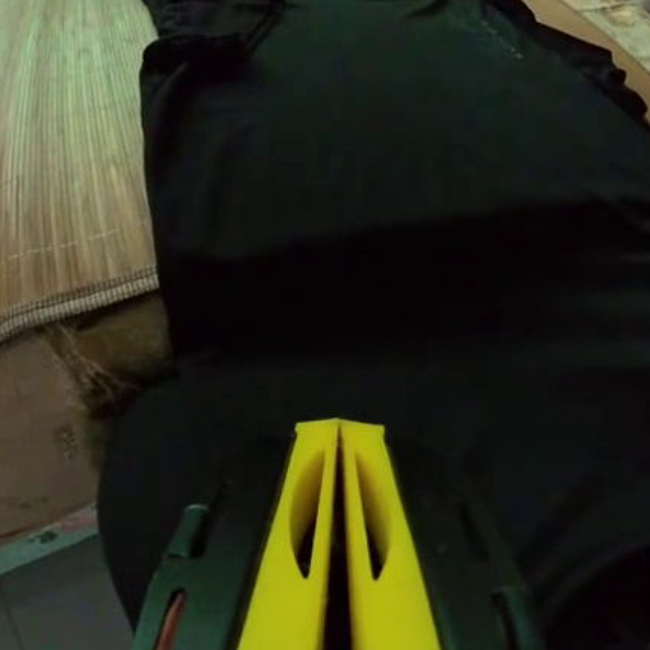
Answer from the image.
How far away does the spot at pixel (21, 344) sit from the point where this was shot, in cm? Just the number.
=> 20.0
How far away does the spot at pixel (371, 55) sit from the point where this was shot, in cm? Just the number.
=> 38.4
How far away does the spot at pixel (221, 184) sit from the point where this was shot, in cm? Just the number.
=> 26.5
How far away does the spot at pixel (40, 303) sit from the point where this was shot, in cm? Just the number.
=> 20.5
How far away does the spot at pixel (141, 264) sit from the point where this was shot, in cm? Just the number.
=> 23.0
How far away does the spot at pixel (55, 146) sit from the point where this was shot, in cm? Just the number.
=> 27.3
